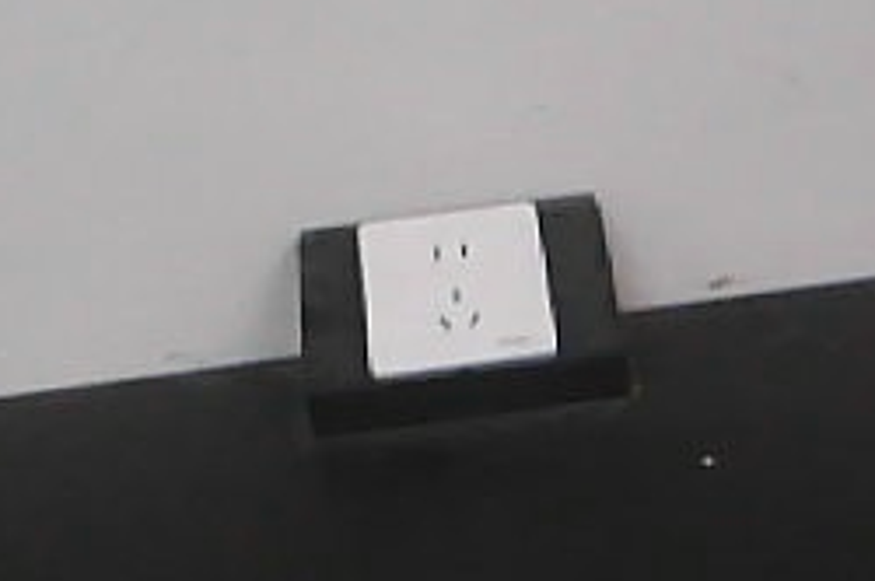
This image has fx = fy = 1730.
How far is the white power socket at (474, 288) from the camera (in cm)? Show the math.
True size ≈ 8.5 cm
Endpoints: (364, 302), (548, 279)
Size in pixels = √((548 − 364)² + (302 − 279)²) = 185 px
Distance from the camera = focal length × true size / size in pixels = 1730 × 8.5 / 185 = 79.5 cm
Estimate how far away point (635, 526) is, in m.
0.688
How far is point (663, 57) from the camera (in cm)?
80.8
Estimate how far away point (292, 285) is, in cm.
84.3
